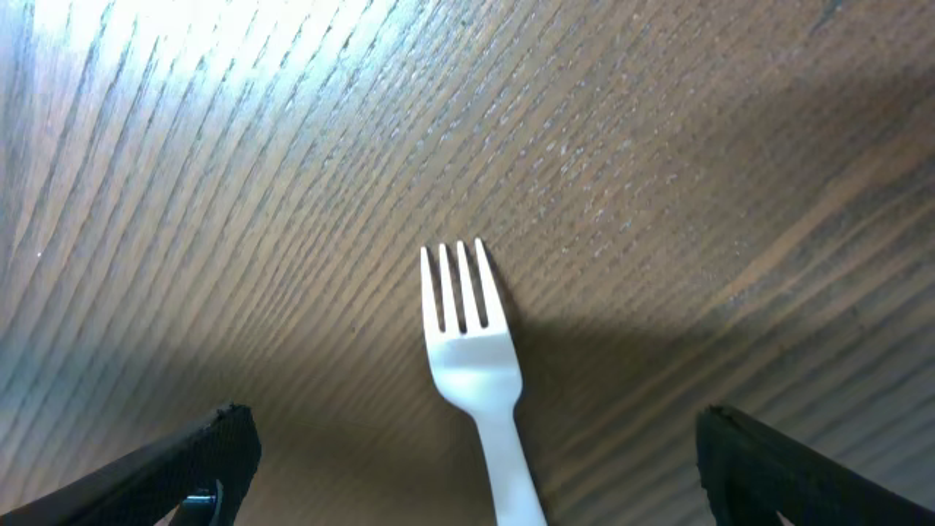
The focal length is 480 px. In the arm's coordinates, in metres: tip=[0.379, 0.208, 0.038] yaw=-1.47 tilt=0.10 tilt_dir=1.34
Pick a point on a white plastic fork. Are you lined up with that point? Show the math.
White plastic fork: at (472, 355)
Going straight down, the gripper lands at: (482, 323)
Gap right in the picture ~ -0.003 m
Gap up in the picture ~ -0.010 m
Picture right, in the arm's axes = (cos(yaw), sin(yaw)) = (cos(-1.47), sin(-1.47)) = (0.101, -0.995)
Picture up, in the arm's axes = (-sin(yaw), cos(yaw)) = (0.995, 0.101)
Move = gap right * picture right + gap up * picture up = -0.003 * (0.101, -0.995) + (-0.010) * (0.995, 0.101) = (-0.010, 0.002) m
New position = tip + move = (0.379, 0.208) + (-0.010, 0.002) = (0.369, 0.210) m
Distance to move = sqrt((-0.010)**2 + 0.002**2) = 0.010 m
Lined up (within 0.02 m)? 0.010 < 0.02, so yes
